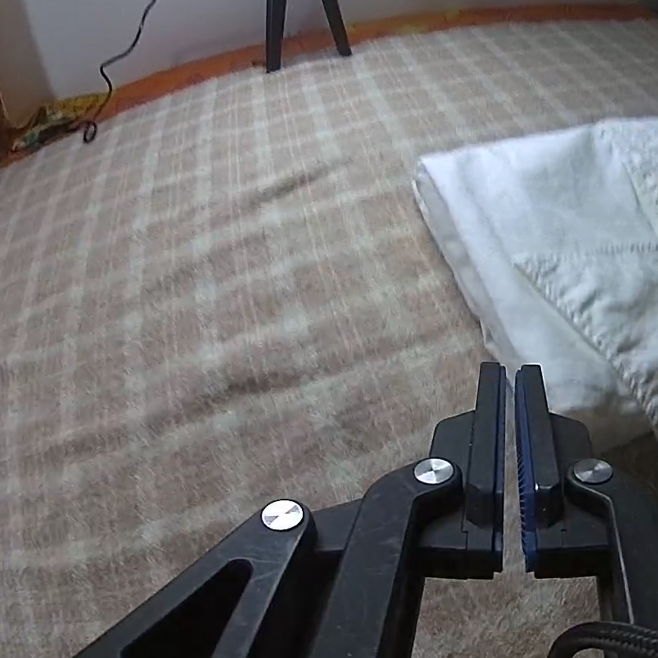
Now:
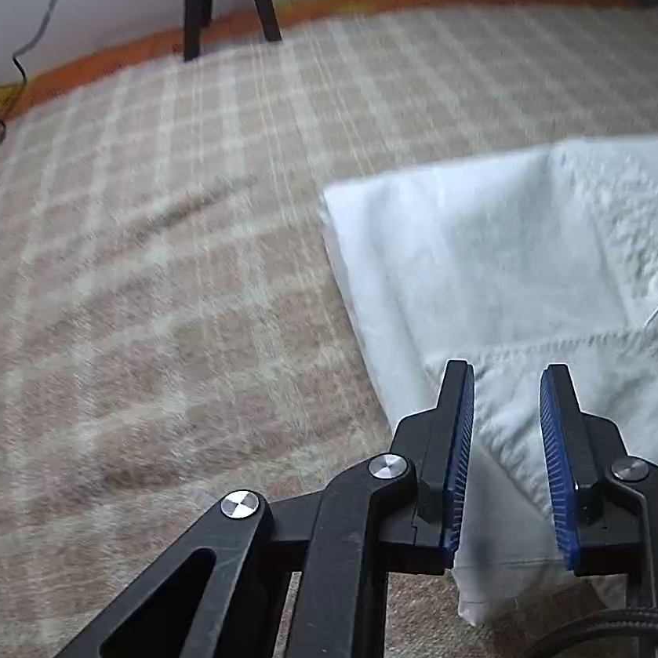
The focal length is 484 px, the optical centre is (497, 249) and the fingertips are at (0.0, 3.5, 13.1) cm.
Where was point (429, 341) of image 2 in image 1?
[515, 249]
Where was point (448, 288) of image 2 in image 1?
[525, 217]
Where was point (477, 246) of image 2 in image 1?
[543, 191]
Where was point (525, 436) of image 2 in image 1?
[589, 306]
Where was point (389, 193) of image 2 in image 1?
[472, 157]
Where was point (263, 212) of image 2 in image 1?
[361, 184]
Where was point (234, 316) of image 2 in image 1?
[346, 257]
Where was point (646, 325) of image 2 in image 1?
out of view
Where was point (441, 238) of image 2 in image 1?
[516, 184]
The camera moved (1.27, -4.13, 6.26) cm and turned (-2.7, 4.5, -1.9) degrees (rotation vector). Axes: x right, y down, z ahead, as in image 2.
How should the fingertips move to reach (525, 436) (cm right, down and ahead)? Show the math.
Same point in image 1: (589, 306)
Lens distortion: small
With the camera's turn undone = (589, 306) rotated by (2.7, -4.5, 1.9) degrees = (548, 285)
Disparity in y = 285 − 436 = -151 px
Pixels from centre = 285 − 249 = 36 px
Depth = (focal length × move down − pixels from centre × move ahead) ÷ disparity = (484 × (-4.13) − 36 × 6.26) ÷ (-151) = (-1998.92 − 225.36) ÷ (-151) = -2224.28 ÷ (-151) = 14.7 cm
Right of the camera ≈ 0.9 cm
Down from the camera ≈ 6.0 cm
Offset = (right, down, depth) − fingertips = (0.9, 6.0, 14.7) − (0.0, 3.5, 13.1) = (0.9, 2.5, 1.6) cm
Between the fingers? no
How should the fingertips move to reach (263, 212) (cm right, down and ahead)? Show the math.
Same point in image 1: (361, 184)
Lens distortion: large, but it mostly cancels out here
With the camera's turn undone = (361, 184) rotated by (2.7, -4.5, 1.9) degrees = (320, 153)
Disparity in y = 153 − 212 = -59 px
Pixels from centre = 153 − 249 = -96 px
Depth = (focal length × move down − pixels from centre × move ahead) ÷ disparity = (484 × (-4.13) − (-96) × 6.26) ÷ (-59) = (-1998.92 − (-600.96)) ÷ (-59) = -1397.96 ÷ (-59) = 23.7 cm
Right of the camera ≈ -12.5 cm
Down from the camera ≈ -2.0 cm
Offset = (right, down, depth) − fingertips = (-12.5, -2.0, 23.7) − (0.0, 3.5, 13.1) = (-12.5, -5.5, 10.6) cm
Between the fingers? no
